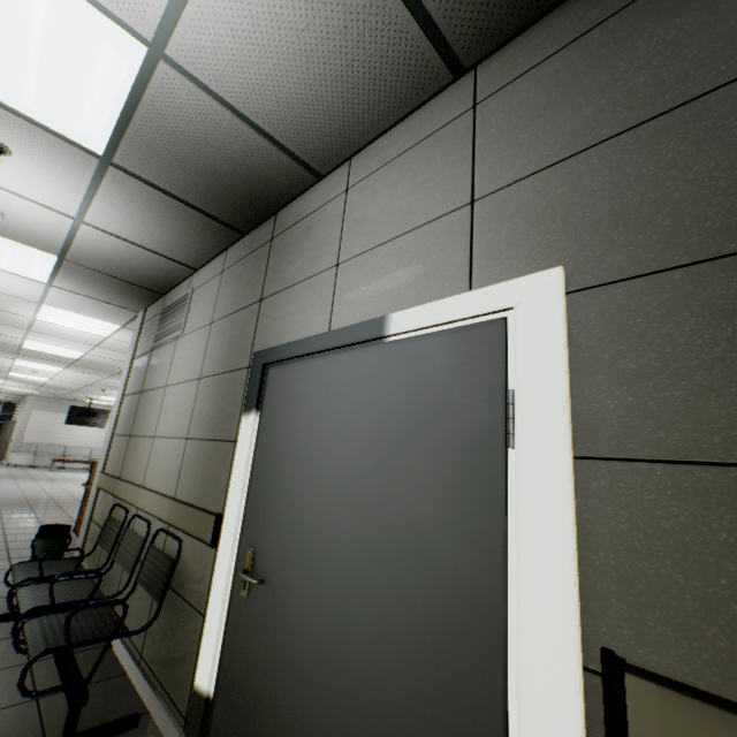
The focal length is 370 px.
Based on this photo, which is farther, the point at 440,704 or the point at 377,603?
the point at 377,603

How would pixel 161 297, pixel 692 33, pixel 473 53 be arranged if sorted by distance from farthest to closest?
pixel 161 297 → pixel 473 53 → pixel 692 33

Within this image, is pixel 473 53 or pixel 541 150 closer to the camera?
pixel 541 150

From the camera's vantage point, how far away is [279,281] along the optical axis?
2.46 meters

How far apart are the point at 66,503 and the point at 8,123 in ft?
31.2

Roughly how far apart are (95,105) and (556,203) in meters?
2.41

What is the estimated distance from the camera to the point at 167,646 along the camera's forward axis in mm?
2305

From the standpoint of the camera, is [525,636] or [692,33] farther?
[692,33]

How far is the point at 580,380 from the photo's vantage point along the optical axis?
103 centimetres

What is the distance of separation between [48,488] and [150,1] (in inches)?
537

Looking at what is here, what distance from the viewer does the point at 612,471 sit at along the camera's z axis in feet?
3.06

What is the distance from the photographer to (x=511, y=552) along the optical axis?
105cm

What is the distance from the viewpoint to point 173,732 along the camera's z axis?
1.99 meters

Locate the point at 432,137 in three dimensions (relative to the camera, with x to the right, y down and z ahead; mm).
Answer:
(301, -1087, 1734)

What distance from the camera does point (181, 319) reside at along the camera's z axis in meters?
3.70

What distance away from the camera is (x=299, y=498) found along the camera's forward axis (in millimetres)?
1738

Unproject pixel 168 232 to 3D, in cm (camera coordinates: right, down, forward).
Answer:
(-169, -115, 311)

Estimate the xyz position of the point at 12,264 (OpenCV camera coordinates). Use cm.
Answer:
(-386, -113, 399)

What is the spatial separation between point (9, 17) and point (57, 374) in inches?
490

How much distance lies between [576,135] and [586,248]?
0.43 meters

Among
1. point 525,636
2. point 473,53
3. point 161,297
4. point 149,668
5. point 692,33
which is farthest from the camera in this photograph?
point 161,297

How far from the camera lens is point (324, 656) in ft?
4.62

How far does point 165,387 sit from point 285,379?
2143 millimetres
